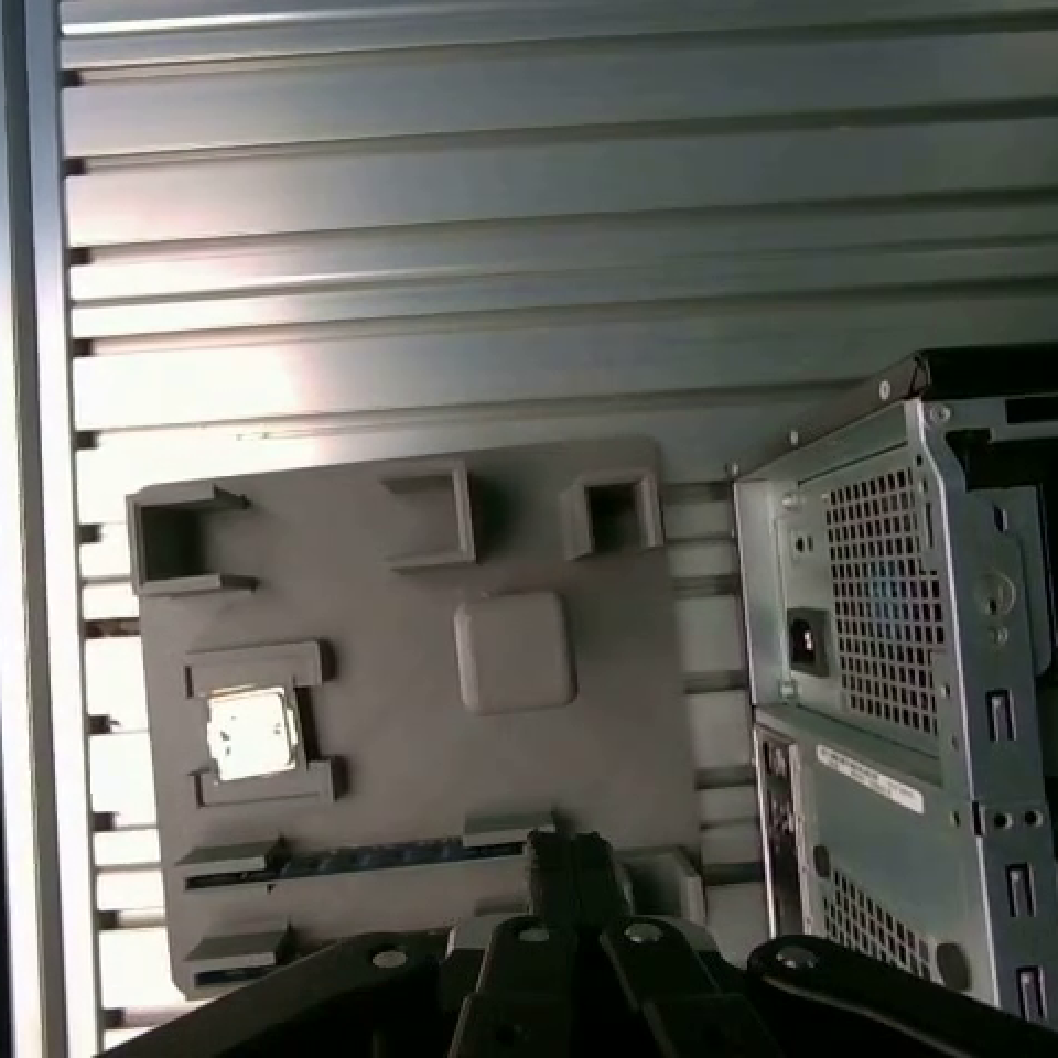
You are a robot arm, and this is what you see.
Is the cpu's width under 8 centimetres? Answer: yes
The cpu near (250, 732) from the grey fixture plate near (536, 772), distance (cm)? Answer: 11.5 centimetres
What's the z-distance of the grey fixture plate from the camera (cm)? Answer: 35.4 centimetres
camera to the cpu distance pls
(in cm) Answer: 34.1 centimetres
